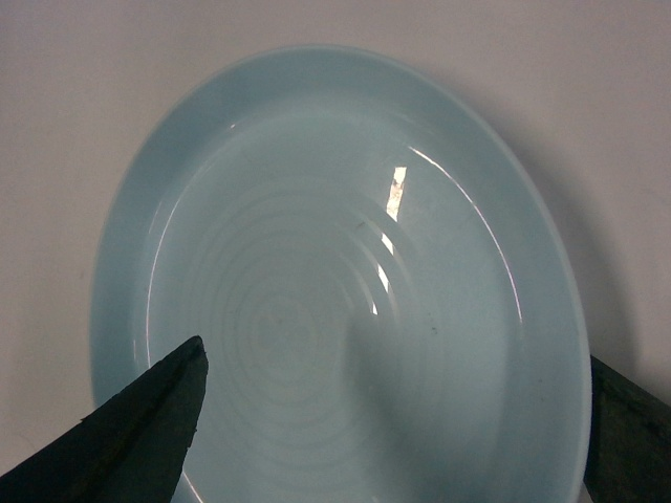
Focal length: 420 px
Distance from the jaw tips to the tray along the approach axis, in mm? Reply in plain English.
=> The approach depth from the fingertips to the tray is about 24 mm.
